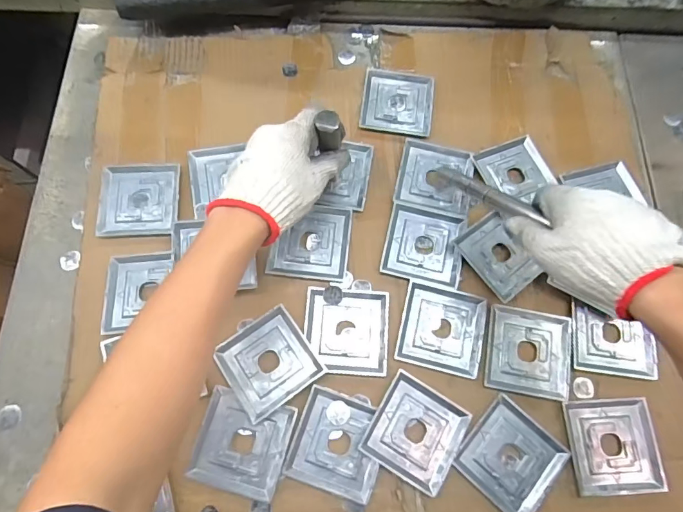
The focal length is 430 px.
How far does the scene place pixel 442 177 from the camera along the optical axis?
0.503m

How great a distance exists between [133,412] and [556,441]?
401 mm

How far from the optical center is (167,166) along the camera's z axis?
519 mm

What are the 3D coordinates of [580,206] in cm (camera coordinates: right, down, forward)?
(19.1, -3.9, 34.0)

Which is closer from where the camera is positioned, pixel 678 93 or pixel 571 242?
pixel 571 242

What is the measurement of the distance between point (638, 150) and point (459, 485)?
1.577 feet

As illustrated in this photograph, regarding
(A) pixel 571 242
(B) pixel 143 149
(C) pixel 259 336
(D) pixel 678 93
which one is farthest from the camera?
(D) pixel 678 93

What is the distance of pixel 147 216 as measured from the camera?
50.0cm

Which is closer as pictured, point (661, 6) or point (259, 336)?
point (259, 336)

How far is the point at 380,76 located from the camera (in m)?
0.569

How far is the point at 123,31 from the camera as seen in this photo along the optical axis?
0.573 metres

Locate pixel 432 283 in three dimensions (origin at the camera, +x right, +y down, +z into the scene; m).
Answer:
(0.103, 0.032, 0.483)

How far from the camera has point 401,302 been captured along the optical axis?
0.475 metres

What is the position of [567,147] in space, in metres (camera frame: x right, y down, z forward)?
(0.293, -0.141, 0.553)

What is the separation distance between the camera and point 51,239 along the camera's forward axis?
0.493m

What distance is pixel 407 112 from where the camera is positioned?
553 mm

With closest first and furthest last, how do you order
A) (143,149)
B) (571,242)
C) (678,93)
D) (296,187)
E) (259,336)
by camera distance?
1. (571,242)
2. (296,187)
3. (259,336)
4. (143,149)
5. (678,93)

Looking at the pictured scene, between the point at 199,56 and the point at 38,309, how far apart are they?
0.369 metres

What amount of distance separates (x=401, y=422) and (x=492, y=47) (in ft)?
1.666

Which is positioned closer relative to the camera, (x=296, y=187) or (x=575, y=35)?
(x=296, y=187)

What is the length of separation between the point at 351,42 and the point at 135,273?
0.414m

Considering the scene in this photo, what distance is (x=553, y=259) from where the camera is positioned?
341 millimetres

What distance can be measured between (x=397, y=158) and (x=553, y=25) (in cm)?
32.0
